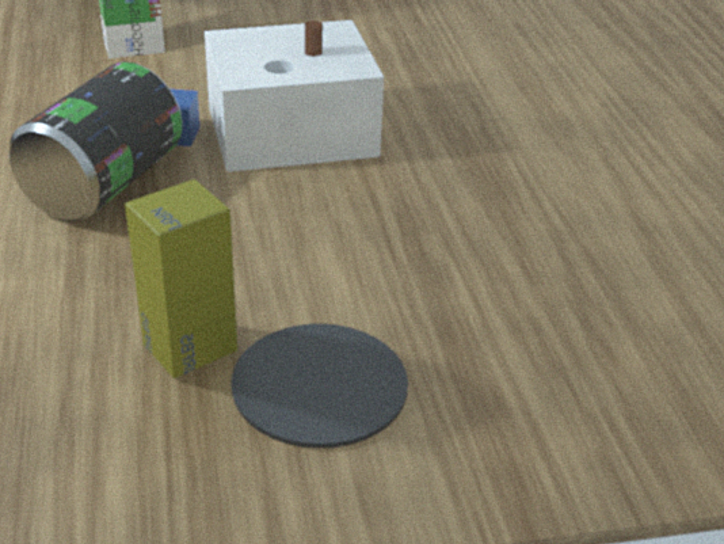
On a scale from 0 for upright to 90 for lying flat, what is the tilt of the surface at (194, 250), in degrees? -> 0
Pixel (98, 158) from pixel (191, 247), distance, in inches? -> 7
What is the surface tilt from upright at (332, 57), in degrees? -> 90
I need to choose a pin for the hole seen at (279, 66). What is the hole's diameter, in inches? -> 1
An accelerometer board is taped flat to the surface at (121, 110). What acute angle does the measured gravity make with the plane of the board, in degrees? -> 51
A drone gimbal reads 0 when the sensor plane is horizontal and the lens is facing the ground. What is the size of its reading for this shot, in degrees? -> 53
